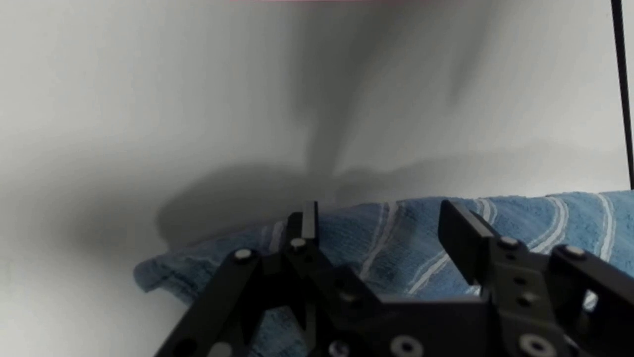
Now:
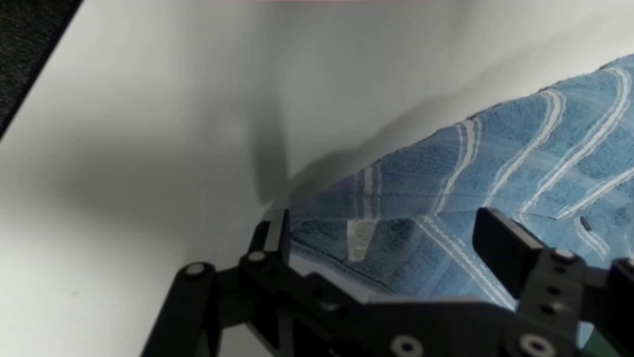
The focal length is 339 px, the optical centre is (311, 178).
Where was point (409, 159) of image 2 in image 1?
hidden
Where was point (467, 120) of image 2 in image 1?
[391, 204]
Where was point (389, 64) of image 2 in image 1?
[312, 123]
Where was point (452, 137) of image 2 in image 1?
[372, 215]
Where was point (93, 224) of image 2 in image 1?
out of view
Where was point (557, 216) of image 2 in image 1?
hidden
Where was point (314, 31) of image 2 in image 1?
[235, 68]
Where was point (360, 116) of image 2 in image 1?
[270, 164]
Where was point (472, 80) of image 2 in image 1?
[402, 166]
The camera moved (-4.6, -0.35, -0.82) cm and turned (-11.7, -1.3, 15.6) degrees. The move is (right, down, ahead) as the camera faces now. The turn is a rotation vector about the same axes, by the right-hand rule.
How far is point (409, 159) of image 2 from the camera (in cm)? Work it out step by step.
Same point in image 1: hidden, so can't triangulate
Depth ~ 18.1 cm
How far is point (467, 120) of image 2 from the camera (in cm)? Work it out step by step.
Same point in image 1: (391, 204)
Lens distortion: small
Corrected for the turn = (391, 204) rotated by (11.7, 1.3, -15.6) degrees = (395, 111)
Parallax in x = 395 - 467 = -72 px
Pixels from centre = 395 - 311 = 84 px
Depth = (focal length * move right - pixels from centre * move ahead) / parallax = (339 * (-4.6) - 84 * (-0.82)) / (-72) = (-1559.4 - (-68.88)) / (-72) = -1490.52 / (-72) = 20.7 cm
